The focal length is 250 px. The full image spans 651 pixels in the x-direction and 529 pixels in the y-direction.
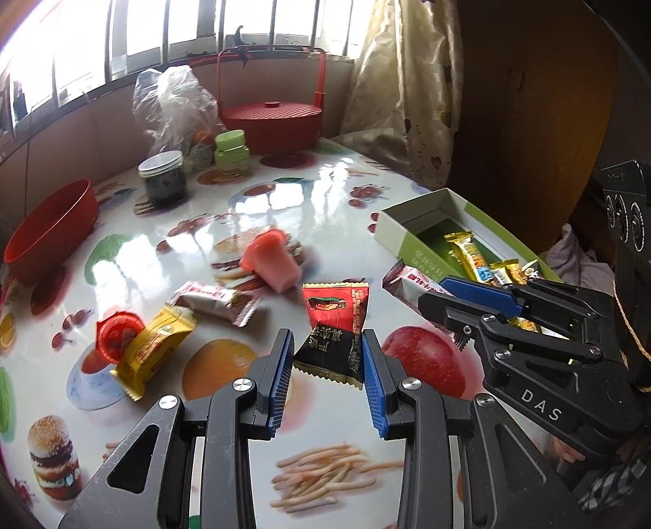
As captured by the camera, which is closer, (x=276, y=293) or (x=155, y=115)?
(x=276, y=293)

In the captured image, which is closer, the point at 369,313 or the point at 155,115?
the point at 369,313

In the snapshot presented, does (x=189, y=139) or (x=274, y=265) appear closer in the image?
(x=274, y=265)

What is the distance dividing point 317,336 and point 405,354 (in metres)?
0.103

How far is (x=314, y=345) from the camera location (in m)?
0.111

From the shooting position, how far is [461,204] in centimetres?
29.9

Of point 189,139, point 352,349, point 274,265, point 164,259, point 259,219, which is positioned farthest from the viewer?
point 189,139

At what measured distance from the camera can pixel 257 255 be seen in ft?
0.641

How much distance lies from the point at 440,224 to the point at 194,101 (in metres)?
0.448

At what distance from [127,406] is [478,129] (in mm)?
1109

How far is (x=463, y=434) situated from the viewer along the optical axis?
0.061m

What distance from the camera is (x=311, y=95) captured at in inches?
23.52

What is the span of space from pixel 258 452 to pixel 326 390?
65 mm

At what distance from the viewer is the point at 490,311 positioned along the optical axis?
0.345 feet

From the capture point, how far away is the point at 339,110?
26.75 inches

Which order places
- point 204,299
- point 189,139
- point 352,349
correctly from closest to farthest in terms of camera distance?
point 352,349 → point 204,299 → point 189,139

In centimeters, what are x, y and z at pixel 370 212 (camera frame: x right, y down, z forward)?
(6.0, -7.8, 30.7)

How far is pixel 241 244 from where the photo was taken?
248 mm

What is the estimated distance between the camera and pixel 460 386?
6.39 inches

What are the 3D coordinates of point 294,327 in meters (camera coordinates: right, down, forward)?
(-0.022, 0.042, 0.191)

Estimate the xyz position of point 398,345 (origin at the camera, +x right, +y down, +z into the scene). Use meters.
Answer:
(0.059, 0.057, 0.186)

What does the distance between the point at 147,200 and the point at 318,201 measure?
0.266 metres

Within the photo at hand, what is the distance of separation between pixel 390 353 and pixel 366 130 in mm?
712
